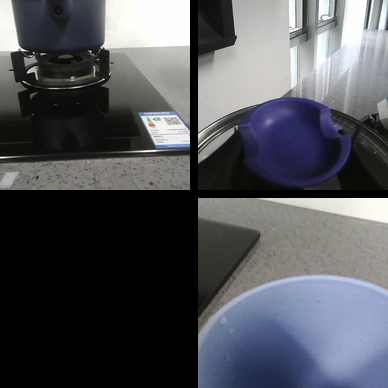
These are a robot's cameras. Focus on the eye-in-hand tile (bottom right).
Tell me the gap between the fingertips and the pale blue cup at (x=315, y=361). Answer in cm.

1.3 cm.

